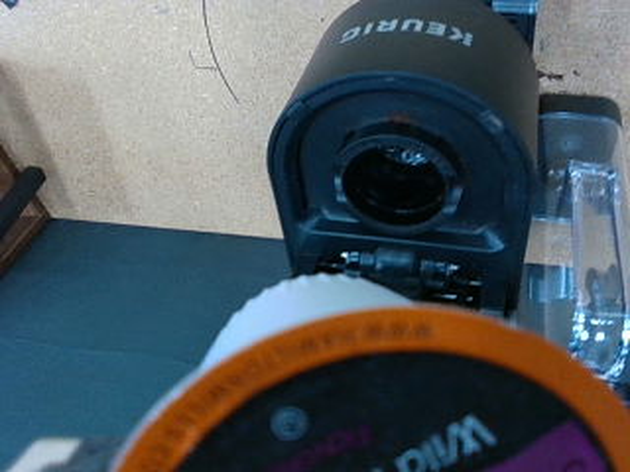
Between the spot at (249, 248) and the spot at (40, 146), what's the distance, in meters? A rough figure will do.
Around 0.28 meters.

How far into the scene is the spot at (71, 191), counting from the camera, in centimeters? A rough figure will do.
Around 78 centimeters.

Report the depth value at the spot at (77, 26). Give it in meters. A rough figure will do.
Around 0.59 meters.

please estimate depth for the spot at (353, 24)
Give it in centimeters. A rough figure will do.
Around 27 centimeters.

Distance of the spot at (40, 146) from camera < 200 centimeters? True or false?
True.

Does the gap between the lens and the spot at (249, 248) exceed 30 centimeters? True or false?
True.

